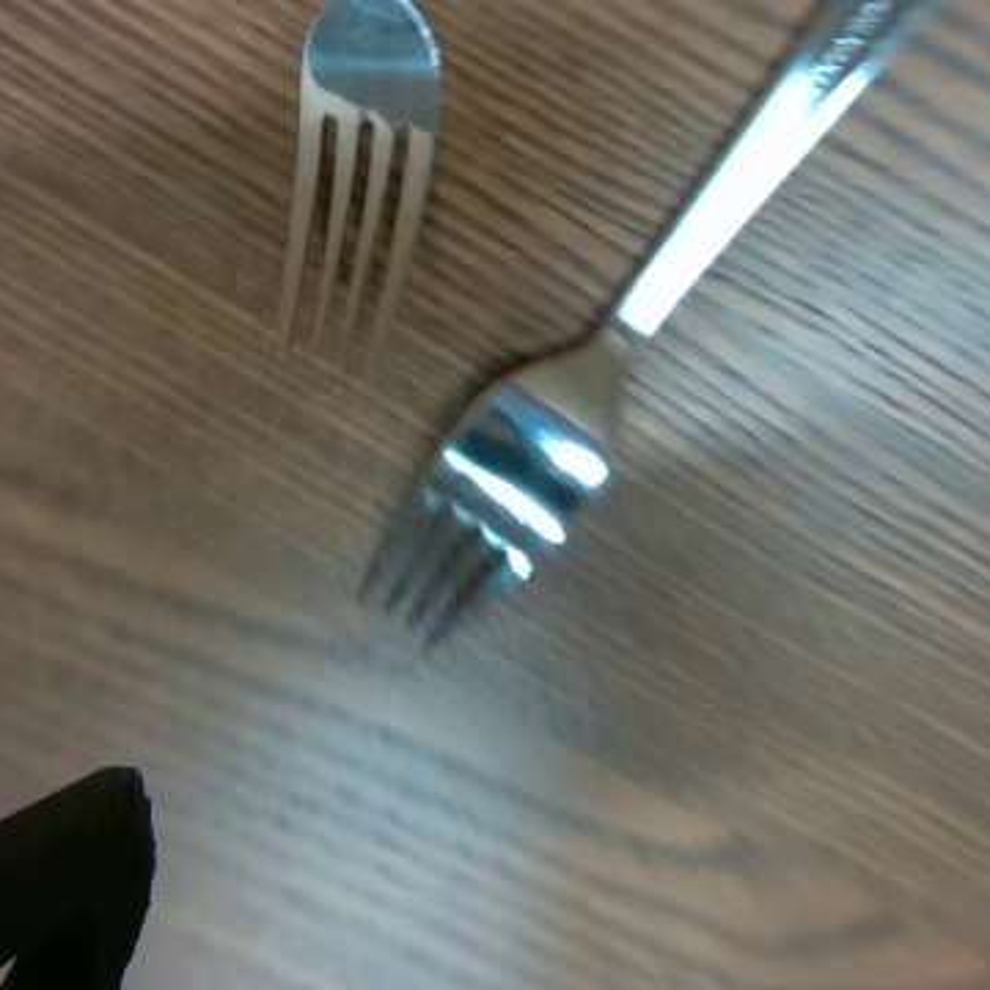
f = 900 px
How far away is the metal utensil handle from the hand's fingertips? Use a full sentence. The gap from the gripper tips to the metal utensil handle is around 136 mm.
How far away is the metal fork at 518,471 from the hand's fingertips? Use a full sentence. The gap from the gripper tips to the metal fork at 518,471 is around 87 mm.
